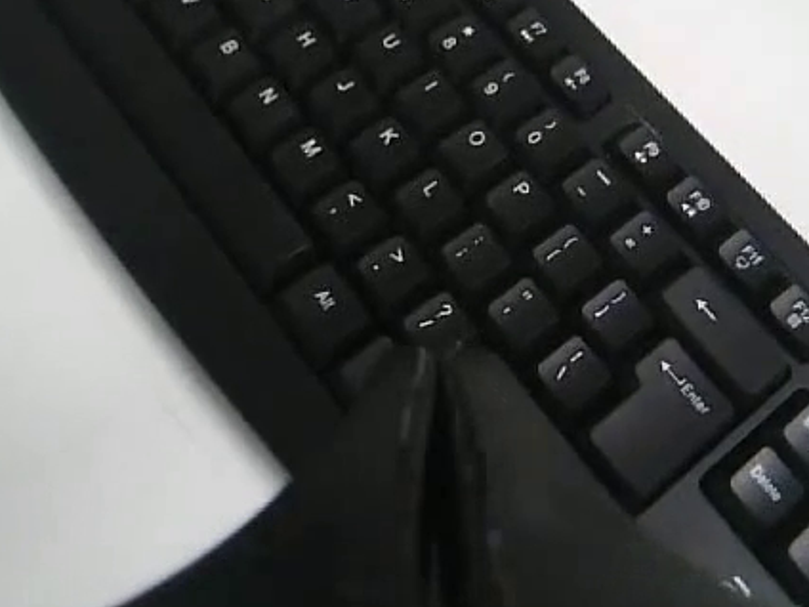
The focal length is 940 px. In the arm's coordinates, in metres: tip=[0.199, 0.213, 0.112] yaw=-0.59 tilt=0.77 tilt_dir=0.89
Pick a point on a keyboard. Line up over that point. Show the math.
Keyboard: pixel (338, 125)
Where the gripper would land: (377, 526)
Error right in the picture ≈ -0.015 m
Error up in the picture ≈ 0.100 m
Picture right, in the arm's axes = (cos(yaw), sin(yaw)) = (cos(-0.59), sin(-0.59)) = (0.831, -0.556)
Picture up, in the arm's axes = (-sin(yaw), cos(yaw)) = (0.556, 0.831)
Move = error right · picture right + error up · picture up = -0.015 · (0.831, -0.556) + 0.100 · (0.556, 0.831) = (0.043, 0.091) m
Target = tip + move = (0.199, 0.213) + (0.043, 0.091) = (0.242, 0.304) m
Distance to move = √(0.043² + 0.091²) = 0.101 m
Lined up before the move (within 0.02 m)? 0.101 ≥ 0.02, so no
